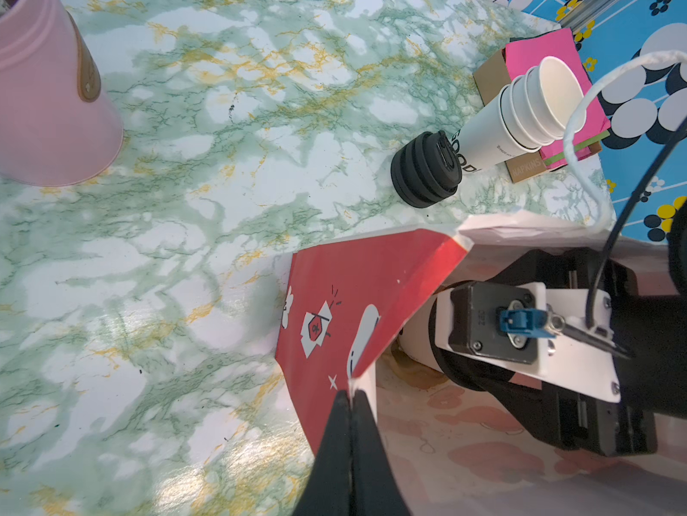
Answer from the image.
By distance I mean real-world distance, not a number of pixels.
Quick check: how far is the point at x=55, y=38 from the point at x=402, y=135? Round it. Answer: The 3D distance between the point at x=55, y=38 and the point at x=402, y=135 comes to 0.37 m.
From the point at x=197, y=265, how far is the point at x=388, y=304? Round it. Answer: In the real scene, the point at x=197, y=265 and the point at x=388, y=304 are separated by 0.25 m, point to point.
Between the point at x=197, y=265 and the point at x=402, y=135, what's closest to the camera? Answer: The nearer to the camera, of the point at x=197, y=265 and the point at x=402, y=135, is the point at x=197, y=265.
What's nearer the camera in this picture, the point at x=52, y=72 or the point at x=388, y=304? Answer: Of the point at x=52, y=72 and the point at x=388, y=304, the one in front from the camera's view is the point at x=388, y=304.
